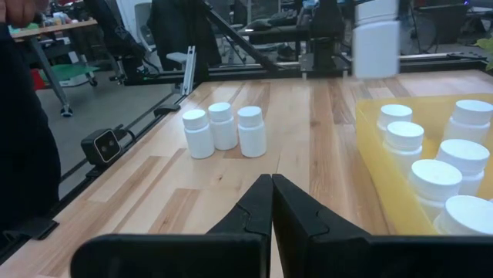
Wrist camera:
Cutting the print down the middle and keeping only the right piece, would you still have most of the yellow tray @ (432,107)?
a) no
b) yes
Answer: b
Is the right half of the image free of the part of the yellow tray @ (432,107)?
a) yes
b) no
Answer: b
